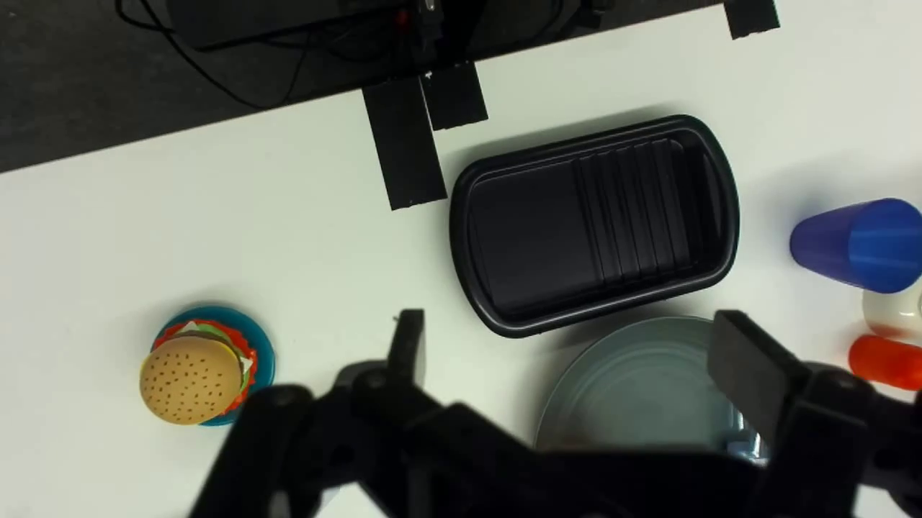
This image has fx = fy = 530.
How far away from the viewer does the grey tray near (634, 388) sit?
Options: 791 millimeters | 1256 millimeters | 1996 millimeters | 498 millimeters
Answer: 498 millimeters
Hey, how wide's the black pan near (533, 244)?
Options: 358 millimeters | 105 millimeters | 238 millimeters | 158 millimeters
Answer: 158 millimeters
Along whichever side is longest, how long is the black pan near (533, 244)?
Options: 27 millimeters | 57 millimeters | 264 millimeters | 123 millimeters
Answer: 264 millimeters
